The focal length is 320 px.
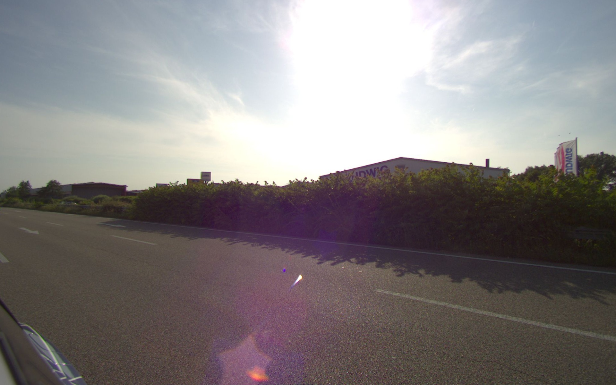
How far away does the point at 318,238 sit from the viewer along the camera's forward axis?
11.1 metres

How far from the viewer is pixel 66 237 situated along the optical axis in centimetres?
1291

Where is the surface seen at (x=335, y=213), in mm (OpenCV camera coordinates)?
(1104, 732, 11046)

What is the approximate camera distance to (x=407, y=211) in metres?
9.67

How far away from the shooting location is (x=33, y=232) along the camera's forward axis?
1507 cm

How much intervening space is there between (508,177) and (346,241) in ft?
15.8

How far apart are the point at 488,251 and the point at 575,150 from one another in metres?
29.5

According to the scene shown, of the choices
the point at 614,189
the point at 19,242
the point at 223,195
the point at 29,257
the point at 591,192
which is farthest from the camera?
the point at 223,195

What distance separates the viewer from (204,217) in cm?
1687

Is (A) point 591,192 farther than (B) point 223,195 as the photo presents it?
No

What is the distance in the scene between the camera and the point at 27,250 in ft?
31.4

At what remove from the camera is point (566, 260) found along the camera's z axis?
6.71m

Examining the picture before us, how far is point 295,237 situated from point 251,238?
159cm

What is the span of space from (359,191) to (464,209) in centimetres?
370

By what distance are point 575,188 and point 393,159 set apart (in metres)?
46.9

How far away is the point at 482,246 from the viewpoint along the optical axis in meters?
8.09

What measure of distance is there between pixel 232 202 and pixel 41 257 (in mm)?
7856

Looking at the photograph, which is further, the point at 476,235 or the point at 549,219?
the point at 476,235

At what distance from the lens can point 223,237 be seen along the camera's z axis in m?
11.7

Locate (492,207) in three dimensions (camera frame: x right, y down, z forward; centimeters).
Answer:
(482, 39, 815)

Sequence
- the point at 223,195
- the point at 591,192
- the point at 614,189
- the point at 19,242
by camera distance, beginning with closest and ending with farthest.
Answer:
1. the point at 614,189
2. the point at 591,192
3. the point at 19,242
4. the point at 223,195

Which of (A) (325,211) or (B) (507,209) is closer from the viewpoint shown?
(B) (507,209)

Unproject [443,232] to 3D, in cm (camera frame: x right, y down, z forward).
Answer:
(389, 111, 890)
